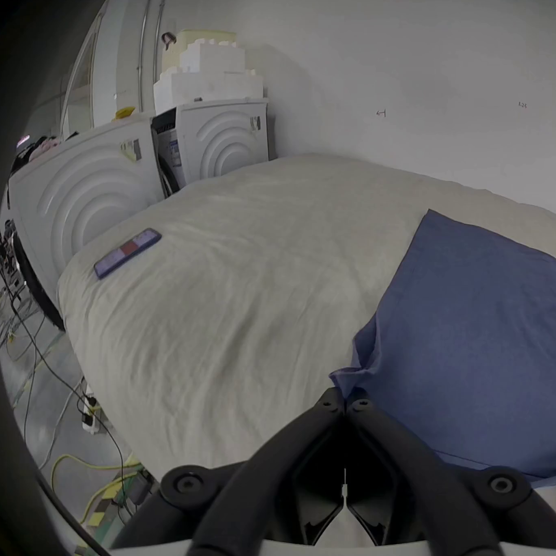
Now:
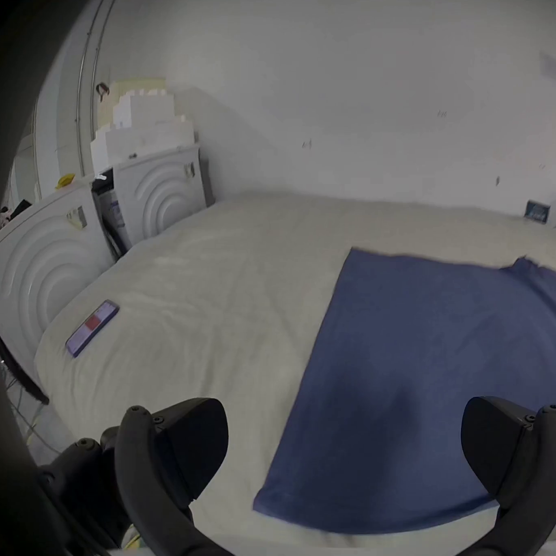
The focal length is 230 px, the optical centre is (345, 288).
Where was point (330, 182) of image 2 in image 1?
[400, 153]
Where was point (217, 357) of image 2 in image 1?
[266, 293]
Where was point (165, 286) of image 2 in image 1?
[217, 220]
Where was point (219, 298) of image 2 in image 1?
[278, 236]
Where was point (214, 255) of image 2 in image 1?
[276, 198]
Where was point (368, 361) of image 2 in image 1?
[445, 326]
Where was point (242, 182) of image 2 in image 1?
[308, 142]
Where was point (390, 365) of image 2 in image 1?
[468, 336]
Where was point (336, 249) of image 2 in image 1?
[410, 210]
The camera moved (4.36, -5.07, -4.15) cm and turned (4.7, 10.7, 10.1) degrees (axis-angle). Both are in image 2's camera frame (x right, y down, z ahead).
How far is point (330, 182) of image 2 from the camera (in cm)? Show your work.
In image 1: (400, 153)
Lens distortion: too large to triangulate
Estimated depth ≈ 108.6 cm
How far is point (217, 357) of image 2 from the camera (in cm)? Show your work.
In image 1: (266, 293)
Lens distortion: too large to triangulate
Estimated depth ≈ 29.0 cm
